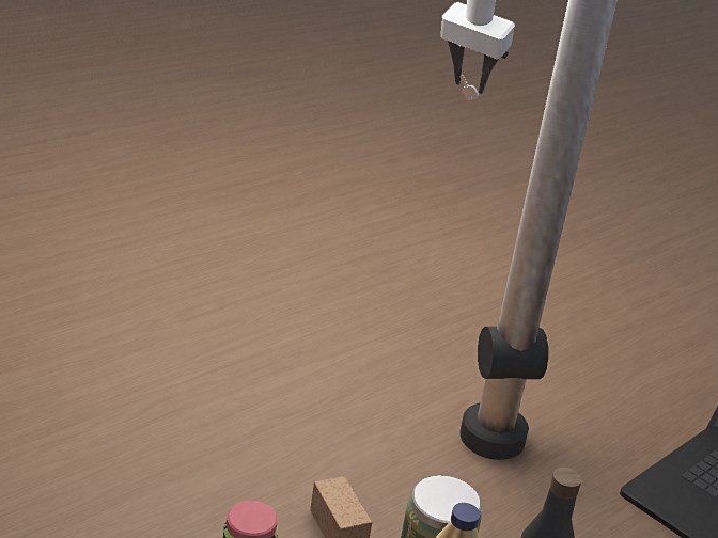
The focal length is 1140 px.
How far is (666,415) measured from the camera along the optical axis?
1.699 m

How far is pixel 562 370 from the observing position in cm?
176.7

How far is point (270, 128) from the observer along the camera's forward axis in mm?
2415

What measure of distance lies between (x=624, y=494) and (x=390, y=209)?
82.0cm

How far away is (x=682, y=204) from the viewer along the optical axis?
2.351 m

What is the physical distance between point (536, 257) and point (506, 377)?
0.592 ft

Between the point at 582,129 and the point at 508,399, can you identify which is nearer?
the point at 582,129

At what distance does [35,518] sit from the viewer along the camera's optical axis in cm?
135.8

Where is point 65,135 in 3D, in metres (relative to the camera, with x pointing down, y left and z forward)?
(-0.264, 0.578, 2.262)

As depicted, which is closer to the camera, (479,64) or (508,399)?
(508,399)

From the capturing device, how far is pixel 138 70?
2596 millimetres

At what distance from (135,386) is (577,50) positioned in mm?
759

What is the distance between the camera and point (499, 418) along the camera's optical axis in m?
1.544

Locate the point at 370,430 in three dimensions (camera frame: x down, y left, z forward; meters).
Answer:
(0.224, -0.016, 1.580)

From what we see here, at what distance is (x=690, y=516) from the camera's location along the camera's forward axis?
149.1 cm

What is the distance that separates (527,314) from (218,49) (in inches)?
60.94
